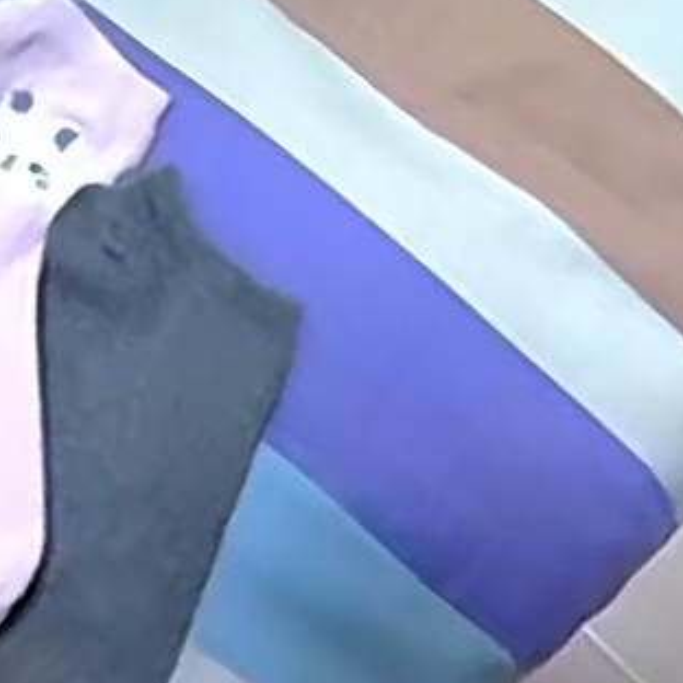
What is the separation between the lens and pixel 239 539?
0.465 m

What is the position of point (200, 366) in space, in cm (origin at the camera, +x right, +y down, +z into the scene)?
(-4.3, 0.8, 47.4)

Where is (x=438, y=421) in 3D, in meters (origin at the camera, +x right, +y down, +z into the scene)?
(0.030, 0.024, 0.482)

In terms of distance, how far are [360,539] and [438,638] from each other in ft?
0.128

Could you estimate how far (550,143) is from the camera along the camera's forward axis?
49.4 cm

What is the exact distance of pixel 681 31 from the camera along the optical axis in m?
0.501

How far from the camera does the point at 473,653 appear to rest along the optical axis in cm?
48.4

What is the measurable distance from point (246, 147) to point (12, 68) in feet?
0.251

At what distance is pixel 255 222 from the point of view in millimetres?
478

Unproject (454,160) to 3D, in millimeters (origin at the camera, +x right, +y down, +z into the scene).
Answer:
(36, -58, 492)

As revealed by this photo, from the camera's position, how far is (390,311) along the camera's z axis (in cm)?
47.9

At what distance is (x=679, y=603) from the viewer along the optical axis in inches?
40.51

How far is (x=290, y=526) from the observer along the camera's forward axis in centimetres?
46.9

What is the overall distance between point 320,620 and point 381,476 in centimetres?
4.7

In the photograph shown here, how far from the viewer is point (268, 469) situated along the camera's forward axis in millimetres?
469

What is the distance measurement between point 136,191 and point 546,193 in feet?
0.425

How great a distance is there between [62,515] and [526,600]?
145mm

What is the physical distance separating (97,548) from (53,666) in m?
0.036
